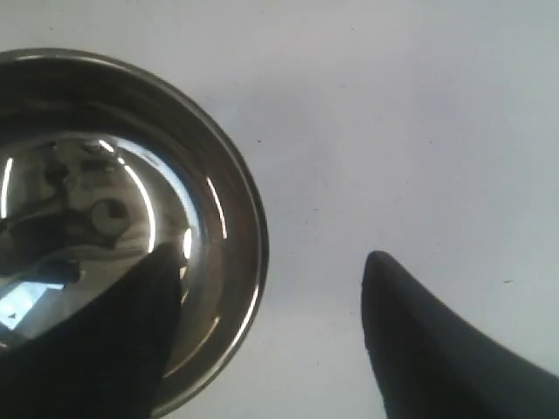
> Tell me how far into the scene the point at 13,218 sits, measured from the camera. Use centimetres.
About 15.9 centimetres from the camera.
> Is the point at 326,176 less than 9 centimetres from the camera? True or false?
false
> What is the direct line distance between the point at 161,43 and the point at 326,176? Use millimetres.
About 102 millimetres.
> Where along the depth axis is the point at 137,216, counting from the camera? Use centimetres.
That's 16.6 centimetres.
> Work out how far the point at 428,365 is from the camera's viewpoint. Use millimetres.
That's 92 millimetres.
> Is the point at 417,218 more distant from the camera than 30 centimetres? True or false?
false
